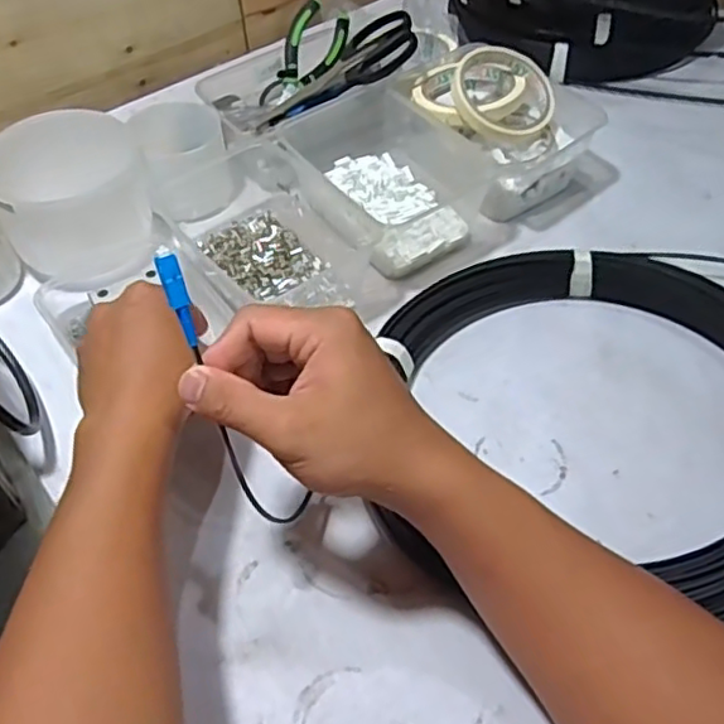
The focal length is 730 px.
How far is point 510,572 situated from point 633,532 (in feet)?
0.487

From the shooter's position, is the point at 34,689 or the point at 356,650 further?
the point at 356,650

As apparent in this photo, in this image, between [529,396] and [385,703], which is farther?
[529,396]

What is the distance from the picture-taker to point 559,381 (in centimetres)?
52.5

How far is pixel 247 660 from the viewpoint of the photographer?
0.409 meters

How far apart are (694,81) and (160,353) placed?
0.635 meters

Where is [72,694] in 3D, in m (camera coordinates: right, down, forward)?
(-0.112, 0.129, 0.280)

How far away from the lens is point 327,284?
23.39 inches

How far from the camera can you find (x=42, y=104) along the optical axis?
0.846 meters

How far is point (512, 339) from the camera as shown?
550 millimetres

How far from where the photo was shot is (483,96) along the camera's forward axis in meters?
0.683

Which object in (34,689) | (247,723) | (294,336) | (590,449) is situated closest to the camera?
(34,689)

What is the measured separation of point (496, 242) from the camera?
0.625m

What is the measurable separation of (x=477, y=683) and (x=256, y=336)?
221mm

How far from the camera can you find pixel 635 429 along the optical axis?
0.496 m

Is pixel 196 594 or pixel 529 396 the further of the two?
pixel 529 396

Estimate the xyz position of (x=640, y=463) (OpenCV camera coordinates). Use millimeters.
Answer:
(179, 65, 479)

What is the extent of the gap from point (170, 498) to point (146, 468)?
4.57 inches

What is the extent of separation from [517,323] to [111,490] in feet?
1.096

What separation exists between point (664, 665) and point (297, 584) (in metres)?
0.204

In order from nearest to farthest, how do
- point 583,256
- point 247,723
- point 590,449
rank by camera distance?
point 247,723
point 590,449
point 583,256

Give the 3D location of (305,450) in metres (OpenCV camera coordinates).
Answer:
(-0.026, 0.040, 0.327)

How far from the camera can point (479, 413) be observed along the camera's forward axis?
51.3 centimetres
